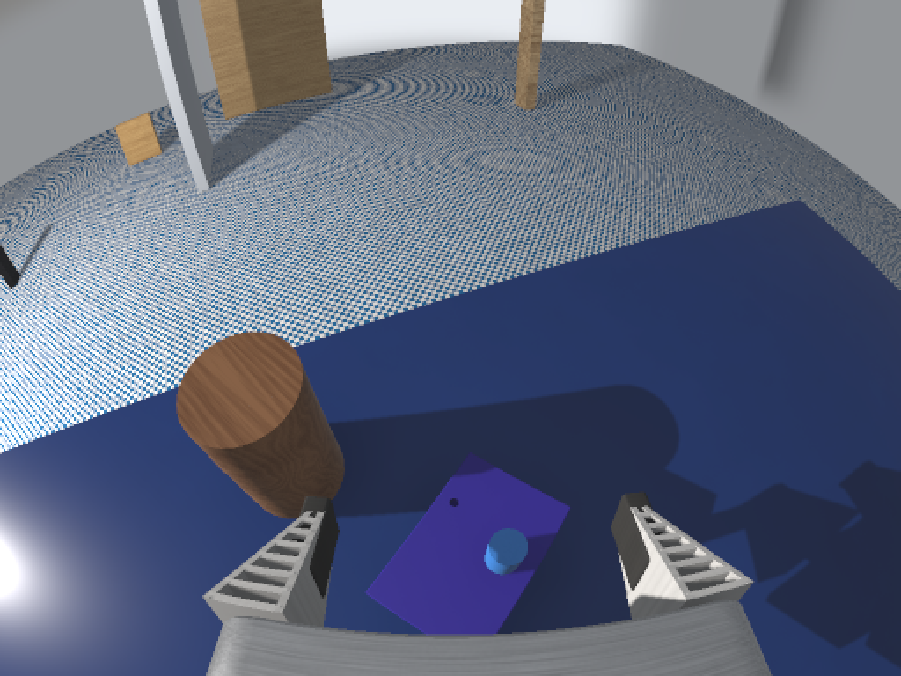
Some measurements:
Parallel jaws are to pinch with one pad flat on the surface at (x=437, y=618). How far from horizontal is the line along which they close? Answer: 90 deg
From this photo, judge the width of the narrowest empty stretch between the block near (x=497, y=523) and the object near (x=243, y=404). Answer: 6 cm
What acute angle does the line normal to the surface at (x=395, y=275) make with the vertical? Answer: 0 deg
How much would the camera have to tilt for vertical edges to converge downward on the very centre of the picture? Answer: 41 deg
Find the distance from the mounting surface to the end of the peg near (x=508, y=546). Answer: 2 cm
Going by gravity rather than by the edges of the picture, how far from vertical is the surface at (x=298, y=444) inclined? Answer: 0 deg
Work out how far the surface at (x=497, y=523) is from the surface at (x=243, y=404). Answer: 12 cm
